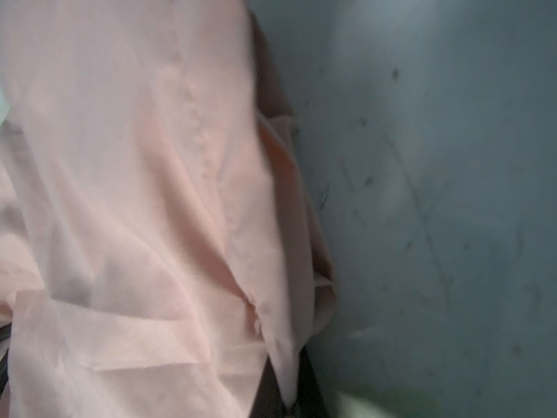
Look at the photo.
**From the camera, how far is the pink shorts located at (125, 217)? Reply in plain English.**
The pink shorts located at (125, 217) lies at roughly 0.092 meters from the camera.

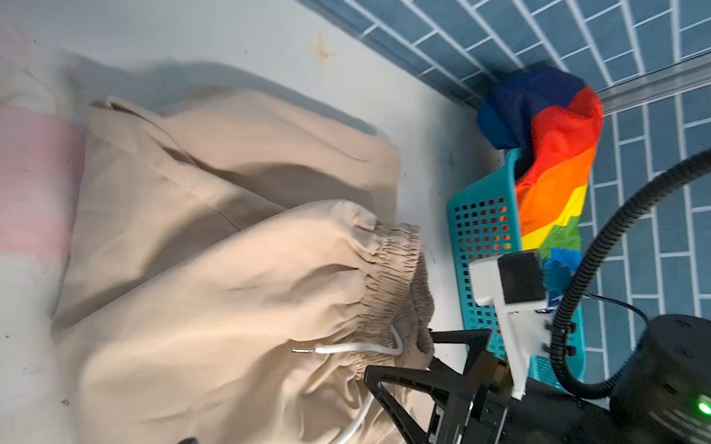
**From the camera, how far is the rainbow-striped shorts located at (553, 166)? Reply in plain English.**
The rainbow-striped shorts located at (553, 166) lies at roughly 0.409 meters from the camera.

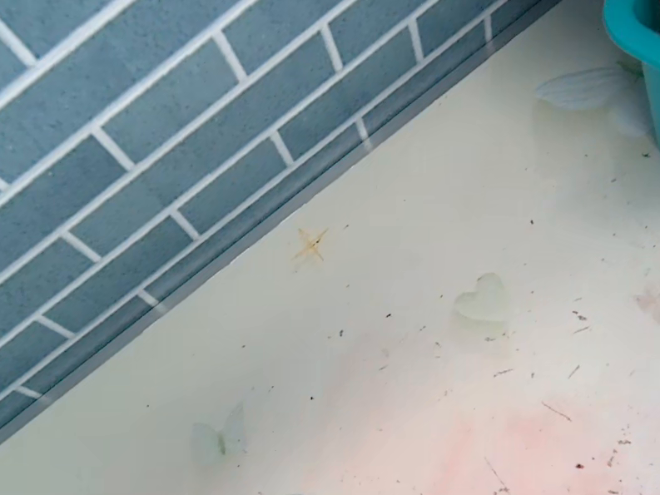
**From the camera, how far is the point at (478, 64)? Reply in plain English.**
The point at (478, 64) lies at roughly 0.463 meters from the camera.

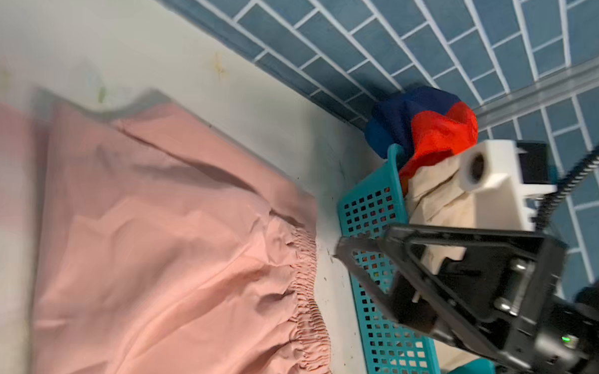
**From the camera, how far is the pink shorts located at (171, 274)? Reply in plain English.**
The pink shorts located at (171, 274) lies at roughly 0.255 meters from the camera.

